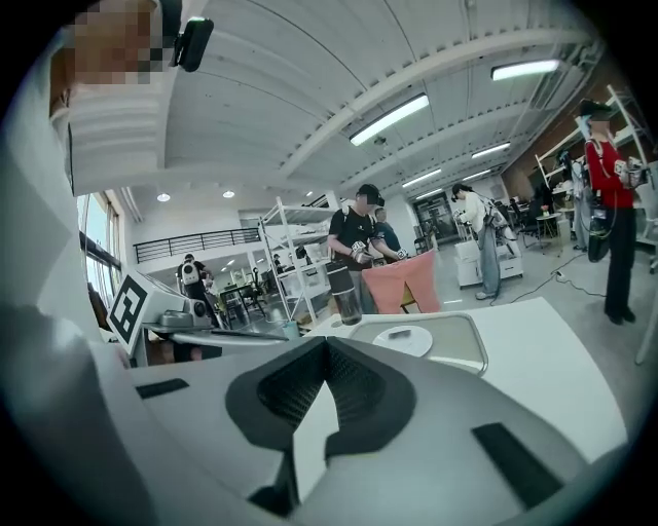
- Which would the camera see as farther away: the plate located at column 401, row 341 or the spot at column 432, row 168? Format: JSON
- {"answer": "spot at column 432, row 168"}
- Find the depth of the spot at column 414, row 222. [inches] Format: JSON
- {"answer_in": 184.4}
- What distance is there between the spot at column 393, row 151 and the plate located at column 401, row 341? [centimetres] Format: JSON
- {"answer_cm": 399.5}
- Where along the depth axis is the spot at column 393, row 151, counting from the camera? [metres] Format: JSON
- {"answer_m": 2.983}
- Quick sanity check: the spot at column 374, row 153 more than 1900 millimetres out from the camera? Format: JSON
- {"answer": true}
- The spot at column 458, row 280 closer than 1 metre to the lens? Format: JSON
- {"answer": false}
